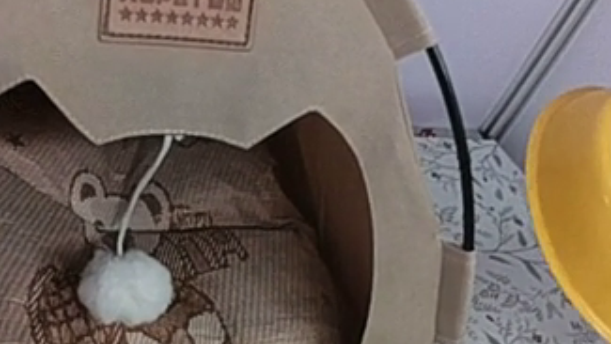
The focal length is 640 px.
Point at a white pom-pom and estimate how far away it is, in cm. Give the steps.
Position in the image: (125, 288)
Opposite edges: (78, 288), (172, 288)
Size in pixels = 172 − 78 = 94 px
Actual size ≈ 4.8 cm
Depth = focal length × actual size / size in pixels = 640 × 4.8 / 94 = 32.7 cm
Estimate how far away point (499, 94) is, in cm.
92.6
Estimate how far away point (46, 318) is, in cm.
30.4
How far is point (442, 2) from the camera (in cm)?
72.2
